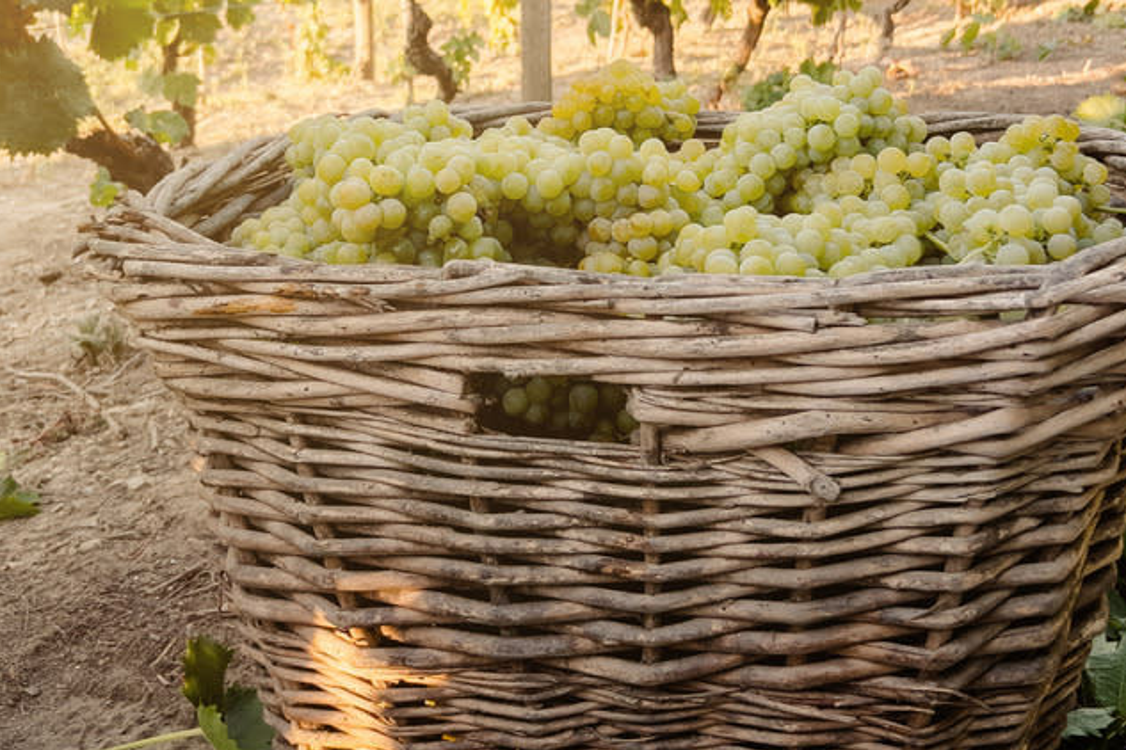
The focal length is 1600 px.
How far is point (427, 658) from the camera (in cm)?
84.2
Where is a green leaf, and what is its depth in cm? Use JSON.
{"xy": [29, 103], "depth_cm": 152.8}
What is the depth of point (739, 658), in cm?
81.0
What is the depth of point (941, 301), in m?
0.734
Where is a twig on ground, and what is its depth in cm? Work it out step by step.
Position in the image: (59, 381)
Edge pixels: (8, 368), (102, 404)
Apparent size = √((102 - 8)² + (404 - 368)²) = 101 px
Physical size ≈ 10.2 cm
Depth = focal length · physical size / apparent size = 1600 · 10.2 / 101 = 161.6 cm
